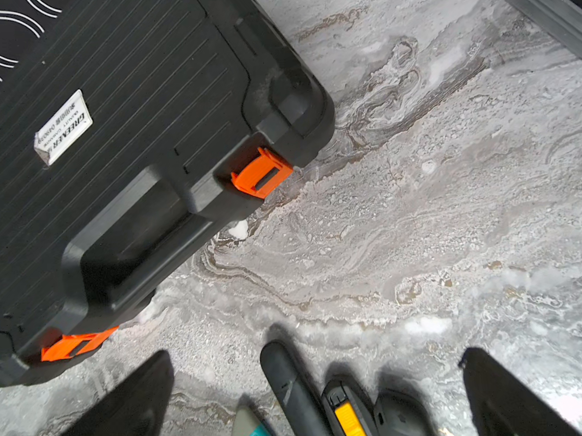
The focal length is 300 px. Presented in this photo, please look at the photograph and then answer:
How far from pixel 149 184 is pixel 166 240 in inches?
1.81

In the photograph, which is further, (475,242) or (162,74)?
(162,74)

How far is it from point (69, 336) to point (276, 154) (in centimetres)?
22.7

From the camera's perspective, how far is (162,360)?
0.316ft

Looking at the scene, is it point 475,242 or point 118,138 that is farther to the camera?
point 118,138

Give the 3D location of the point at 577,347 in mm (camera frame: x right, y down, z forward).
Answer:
(186, 79, 177)

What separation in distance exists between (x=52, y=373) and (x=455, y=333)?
0.35 meters

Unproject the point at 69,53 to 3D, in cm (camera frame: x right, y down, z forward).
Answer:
(-21.4, -15.1, 30.5)

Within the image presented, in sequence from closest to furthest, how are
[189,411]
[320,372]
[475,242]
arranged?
[475,242] < [320,372] < [189,411]

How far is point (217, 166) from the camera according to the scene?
0.22 m

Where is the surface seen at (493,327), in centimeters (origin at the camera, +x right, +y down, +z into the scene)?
(14.3, 7.2, 19.7)

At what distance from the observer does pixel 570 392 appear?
0.579 ft

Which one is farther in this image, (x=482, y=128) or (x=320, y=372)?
(x=320, y=372)

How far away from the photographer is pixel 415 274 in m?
0.22

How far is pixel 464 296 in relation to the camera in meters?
0.21

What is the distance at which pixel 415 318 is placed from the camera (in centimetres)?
21.9

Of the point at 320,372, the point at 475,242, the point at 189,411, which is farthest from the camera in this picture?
the point at 189,411

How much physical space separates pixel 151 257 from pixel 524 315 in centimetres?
28.8

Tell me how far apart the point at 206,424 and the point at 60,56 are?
35.6 cm

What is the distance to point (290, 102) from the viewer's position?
20.0 centimetres

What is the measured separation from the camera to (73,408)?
1.146 feet

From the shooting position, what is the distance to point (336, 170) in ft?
0.85

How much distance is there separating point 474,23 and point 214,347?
349mm
